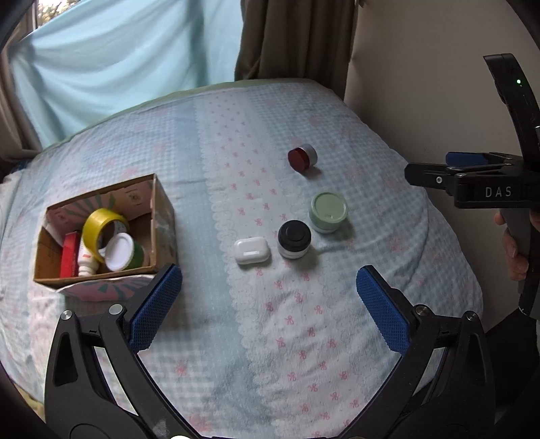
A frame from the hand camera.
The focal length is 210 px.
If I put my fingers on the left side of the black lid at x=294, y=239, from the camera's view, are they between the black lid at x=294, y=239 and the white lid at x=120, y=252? Yes.
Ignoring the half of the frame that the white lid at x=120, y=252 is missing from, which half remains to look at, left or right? Left.
